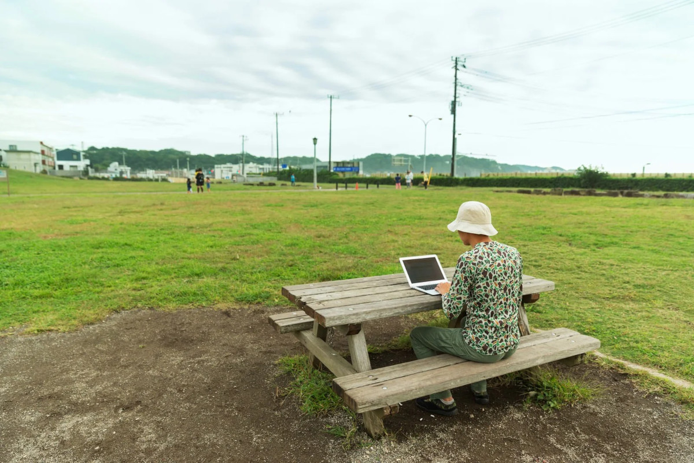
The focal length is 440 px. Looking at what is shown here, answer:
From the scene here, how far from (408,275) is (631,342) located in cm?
240

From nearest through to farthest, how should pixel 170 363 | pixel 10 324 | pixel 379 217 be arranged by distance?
pixel 170 363 < pixel 10 324 < pixel 379 217

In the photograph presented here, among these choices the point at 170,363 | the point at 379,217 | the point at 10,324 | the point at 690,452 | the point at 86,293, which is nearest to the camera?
the point at 690,452

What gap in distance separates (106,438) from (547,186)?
44.0 m

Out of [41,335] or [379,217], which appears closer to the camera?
[41,335]

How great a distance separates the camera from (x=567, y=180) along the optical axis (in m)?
40.8

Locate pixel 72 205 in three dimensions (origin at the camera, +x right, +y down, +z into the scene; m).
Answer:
(-10.95, -1.05, 17.59)

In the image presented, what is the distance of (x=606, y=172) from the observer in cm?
3678

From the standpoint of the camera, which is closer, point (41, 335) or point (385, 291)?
point (385, 291)

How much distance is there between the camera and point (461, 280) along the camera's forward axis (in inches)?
111

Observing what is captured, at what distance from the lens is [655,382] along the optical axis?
346cm

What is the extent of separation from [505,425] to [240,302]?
3.54 m

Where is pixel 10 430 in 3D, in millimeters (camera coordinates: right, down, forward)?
(-2163, 1280, 2832)

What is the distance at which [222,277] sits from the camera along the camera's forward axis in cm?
659

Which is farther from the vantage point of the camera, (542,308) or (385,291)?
(542,308)

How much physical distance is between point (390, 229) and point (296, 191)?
62.0ft

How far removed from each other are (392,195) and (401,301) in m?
22.8

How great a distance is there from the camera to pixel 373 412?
2713mm

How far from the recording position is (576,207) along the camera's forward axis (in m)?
16.8

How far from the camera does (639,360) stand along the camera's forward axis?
151 inches

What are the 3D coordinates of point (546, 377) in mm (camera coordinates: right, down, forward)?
(1539, 1125, 3396)

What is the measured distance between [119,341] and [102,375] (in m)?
0.77

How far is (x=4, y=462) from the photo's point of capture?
99.4 inches
